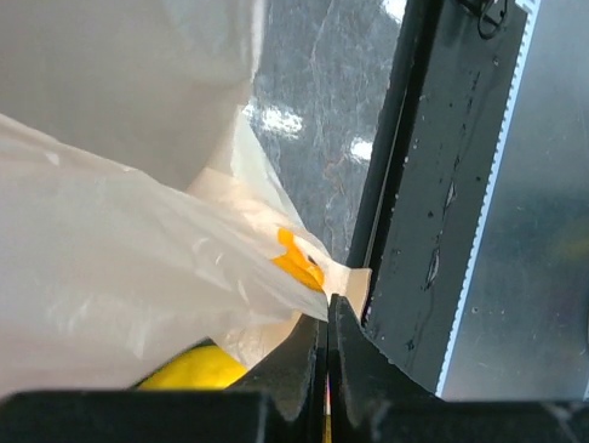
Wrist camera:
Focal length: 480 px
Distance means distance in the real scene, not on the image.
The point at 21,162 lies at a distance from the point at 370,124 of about 9.5 inches.
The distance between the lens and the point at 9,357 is 10.7 inches.
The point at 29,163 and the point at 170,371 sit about 5.5 inches from each other.
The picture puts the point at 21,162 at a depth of 10.9 inches.
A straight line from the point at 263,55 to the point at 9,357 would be 9.4 inches long.
